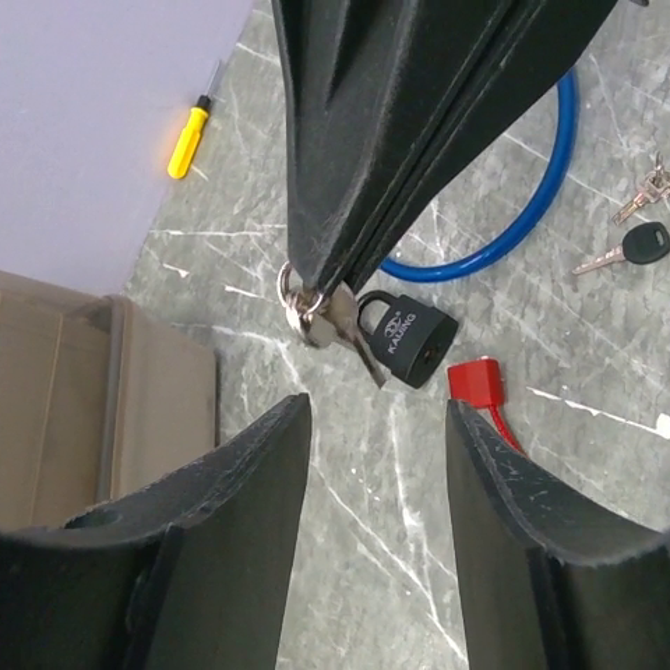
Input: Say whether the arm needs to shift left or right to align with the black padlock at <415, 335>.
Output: Confirmed: right.
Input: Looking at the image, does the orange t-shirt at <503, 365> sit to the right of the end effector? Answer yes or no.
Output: I don't see an orange t-shirt.
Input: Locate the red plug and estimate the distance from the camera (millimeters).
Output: <476, 380>, 400 millimeters
